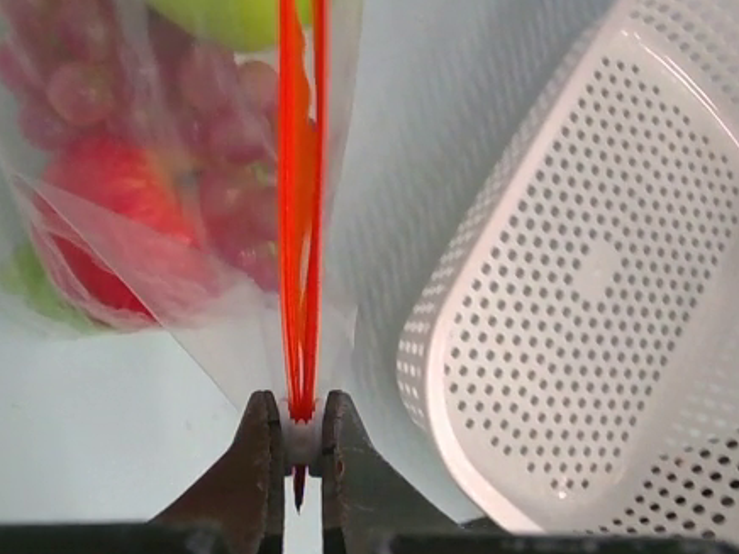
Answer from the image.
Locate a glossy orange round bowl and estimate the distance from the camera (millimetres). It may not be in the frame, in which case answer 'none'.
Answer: none
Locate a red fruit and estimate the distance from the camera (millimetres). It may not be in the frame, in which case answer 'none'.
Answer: <114, 195>, 246 mm
